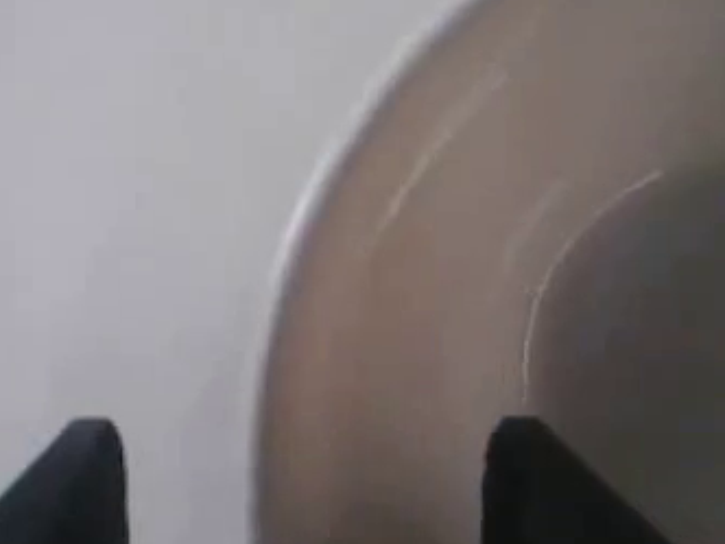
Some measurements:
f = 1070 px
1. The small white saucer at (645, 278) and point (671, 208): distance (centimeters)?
approx 1.0 cm
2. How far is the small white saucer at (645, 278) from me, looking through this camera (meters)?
Its depth is about 0.149 m.
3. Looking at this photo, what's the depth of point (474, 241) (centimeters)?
I'd say 15.0 cm.
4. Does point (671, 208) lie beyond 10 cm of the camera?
yes
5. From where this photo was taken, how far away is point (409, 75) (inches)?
Roughly 5.9 in.
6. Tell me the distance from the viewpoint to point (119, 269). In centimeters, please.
I'd estimate 15.4 cm.
